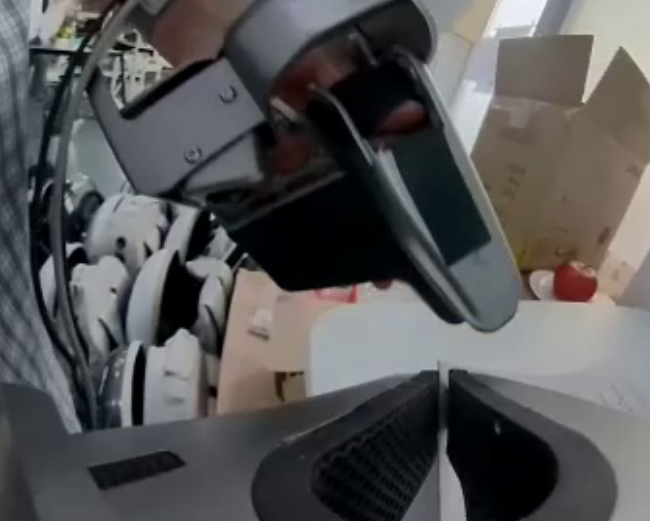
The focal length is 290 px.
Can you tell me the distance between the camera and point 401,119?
0.345 feet

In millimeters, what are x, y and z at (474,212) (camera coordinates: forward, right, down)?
(99, 55, -18)

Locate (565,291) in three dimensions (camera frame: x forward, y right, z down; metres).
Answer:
(0.362, 0.378, 0.060)

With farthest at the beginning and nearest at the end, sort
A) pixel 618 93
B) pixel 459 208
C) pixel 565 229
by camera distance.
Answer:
pixel 565 229
pixel 618 93
pixel 459 208

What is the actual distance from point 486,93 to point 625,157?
49.04 inches

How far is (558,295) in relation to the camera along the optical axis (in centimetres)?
37.9

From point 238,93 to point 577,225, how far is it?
1.947 feet

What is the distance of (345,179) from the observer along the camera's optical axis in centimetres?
12.6

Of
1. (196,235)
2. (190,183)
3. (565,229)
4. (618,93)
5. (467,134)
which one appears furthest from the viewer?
(467,134)

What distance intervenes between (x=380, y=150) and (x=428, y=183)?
2.3 centimetres

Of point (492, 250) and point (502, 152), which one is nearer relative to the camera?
point (492, 250)

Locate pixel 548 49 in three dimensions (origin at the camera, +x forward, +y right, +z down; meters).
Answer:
(0.315, 0.342, -0.363)

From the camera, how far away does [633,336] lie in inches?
9.58

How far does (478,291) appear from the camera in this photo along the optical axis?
105mm

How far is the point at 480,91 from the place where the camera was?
135.6 cm

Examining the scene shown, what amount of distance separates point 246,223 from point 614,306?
20.14 inches

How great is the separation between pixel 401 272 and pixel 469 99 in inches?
72.23

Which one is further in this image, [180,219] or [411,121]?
[180,219]

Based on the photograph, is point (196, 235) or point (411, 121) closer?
point (411, 121)

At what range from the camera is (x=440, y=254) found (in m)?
0.105

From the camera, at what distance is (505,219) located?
1.511ft

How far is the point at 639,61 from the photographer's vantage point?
0.475m
